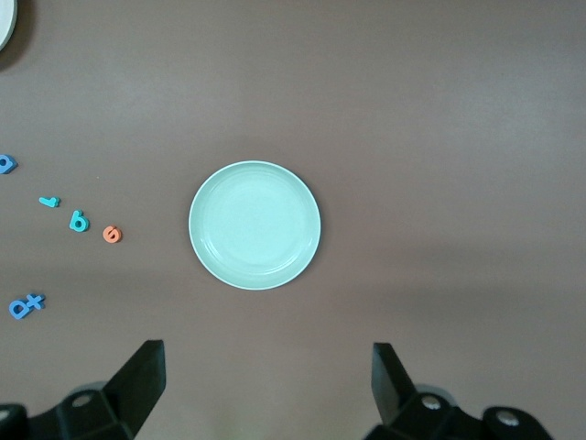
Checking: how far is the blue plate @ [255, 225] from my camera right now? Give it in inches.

approximately 21.7 inches

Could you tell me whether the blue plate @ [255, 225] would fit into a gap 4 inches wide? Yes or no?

no

